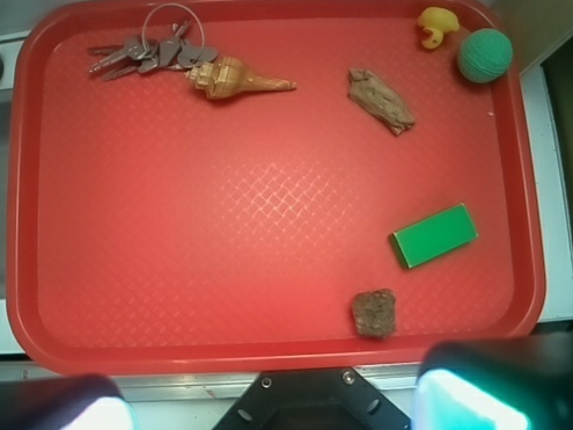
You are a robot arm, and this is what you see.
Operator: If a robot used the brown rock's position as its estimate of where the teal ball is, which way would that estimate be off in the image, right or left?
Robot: left
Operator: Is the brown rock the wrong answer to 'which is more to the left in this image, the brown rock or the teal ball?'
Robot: no
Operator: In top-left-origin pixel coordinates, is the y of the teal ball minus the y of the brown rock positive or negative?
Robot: negative
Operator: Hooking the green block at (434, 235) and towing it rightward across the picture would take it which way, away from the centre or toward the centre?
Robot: away from the centre
